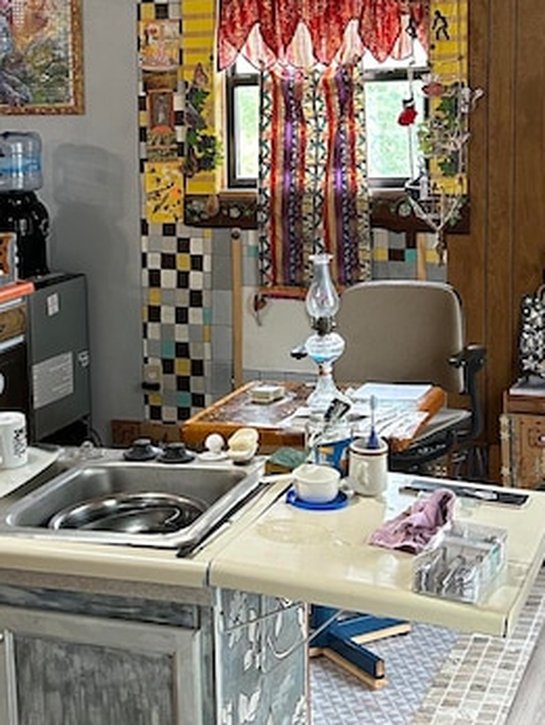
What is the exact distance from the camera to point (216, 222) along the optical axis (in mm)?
6427

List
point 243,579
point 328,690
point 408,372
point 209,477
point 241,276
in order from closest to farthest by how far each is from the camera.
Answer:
point 243,579 → point 209,477 → point 328,690 → point 408,372 → point 241,276

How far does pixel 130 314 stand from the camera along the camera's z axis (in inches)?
264

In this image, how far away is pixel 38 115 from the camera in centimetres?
667

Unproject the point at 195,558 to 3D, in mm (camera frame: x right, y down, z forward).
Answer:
(-152, 380, 2660)

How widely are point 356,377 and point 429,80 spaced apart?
1424 mm

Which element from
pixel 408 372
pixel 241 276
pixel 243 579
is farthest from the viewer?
pixel 241 276

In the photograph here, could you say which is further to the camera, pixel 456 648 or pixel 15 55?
pixel 15 55

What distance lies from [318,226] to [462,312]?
2.85ft

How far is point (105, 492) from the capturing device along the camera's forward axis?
3205 millimetres

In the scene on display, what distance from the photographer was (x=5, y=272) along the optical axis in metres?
6.08

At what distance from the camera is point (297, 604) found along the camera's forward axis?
3174mm

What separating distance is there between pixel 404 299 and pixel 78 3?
2.32 meters

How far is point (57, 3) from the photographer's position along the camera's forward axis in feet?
21.3

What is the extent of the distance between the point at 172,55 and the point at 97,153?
640 mm

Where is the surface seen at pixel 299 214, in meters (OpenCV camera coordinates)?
(0.12, -0.69, 6.21)

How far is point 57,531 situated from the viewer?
9.35 feet

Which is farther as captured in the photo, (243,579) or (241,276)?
(241,276)

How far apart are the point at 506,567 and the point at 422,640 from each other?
7.06 feet

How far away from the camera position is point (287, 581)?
256 cm

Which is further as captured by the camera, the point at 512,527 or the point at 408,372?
the point at 408,372

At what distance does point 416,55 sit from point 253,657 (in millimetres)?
3780

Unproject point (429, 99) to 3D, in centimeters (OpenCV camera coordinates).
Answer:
(70, -117, 595)
